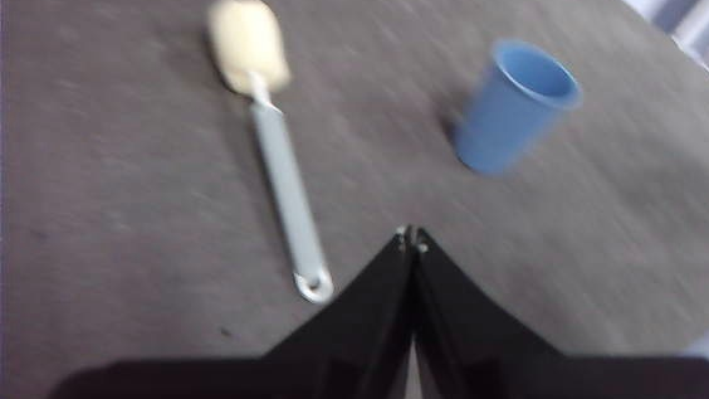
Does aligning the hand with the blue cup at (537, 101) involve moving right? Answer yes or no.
Yes

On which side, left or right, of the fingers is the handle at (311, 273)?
Left

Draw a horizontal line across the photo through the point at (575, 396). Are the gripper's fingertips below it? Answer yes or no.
No

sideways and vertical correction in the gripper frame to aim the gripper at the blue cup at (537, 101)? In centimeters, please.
10.0 cm right, 6.4 cm down

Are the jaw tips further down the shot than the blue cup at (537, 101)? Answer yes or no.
Yes

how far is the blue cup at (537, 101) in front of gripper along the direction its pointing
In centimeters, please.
31.9 cm

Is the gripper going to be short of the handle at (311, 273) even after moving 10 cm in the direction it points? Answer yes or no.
Yes

